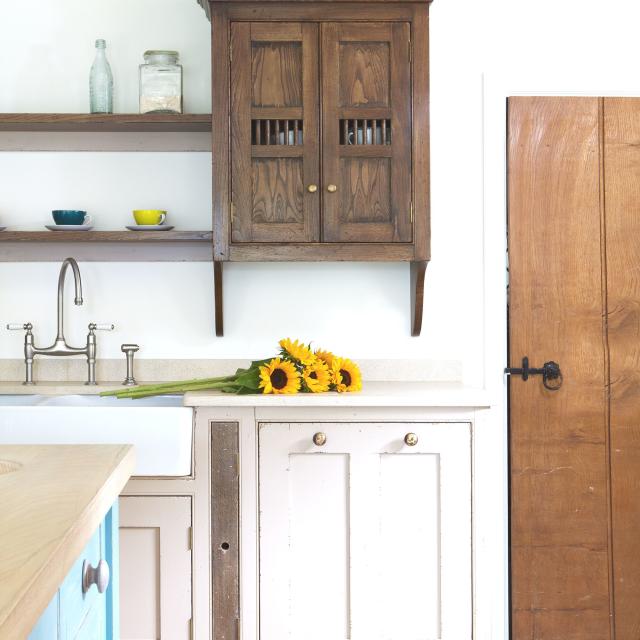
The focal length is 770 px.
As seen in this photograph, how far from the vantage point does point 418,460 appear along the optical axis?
2.09 metres

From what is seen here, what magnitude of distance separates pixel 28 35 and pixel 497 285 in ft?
5.88

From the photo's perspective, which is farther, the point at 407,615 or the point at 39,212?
the point at 39,212

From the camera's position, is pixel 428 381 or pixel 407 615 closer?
pixel 407 615

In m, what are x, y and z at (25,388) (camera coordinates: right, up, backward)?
(-0.93, -0.22, -2.43)

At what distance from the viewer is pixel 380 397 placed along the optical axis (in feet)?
6.79

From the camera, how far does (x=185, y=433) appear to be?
206 cm

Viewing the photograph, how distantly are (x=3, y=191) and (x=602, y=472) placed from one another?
87.4 inches

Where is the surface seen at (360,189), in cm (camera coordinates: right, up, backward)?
(12, 39, -230)

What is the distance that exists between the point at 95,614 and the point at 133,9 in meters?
2.14

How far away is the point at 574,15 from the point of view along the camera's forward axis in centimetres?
260

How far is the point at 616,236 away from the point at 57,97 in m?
1.94

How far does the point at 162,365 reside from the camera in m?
2.60

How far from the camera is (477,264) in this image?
2.62 metres

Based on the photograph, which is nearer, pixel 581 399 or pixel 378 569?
pixel 378 569

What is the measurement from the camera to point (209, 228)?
8.57 feet

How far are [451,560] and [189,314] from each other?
3.85ft

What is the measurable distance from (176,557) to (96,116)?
1.34 metres

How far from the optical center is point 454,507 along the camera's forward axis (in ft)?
6.85

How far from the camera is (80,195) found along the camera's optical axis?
260 centimetres

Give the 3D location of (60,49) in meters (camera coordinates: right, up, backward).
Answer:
(-0.88, 0.91, -2.60)
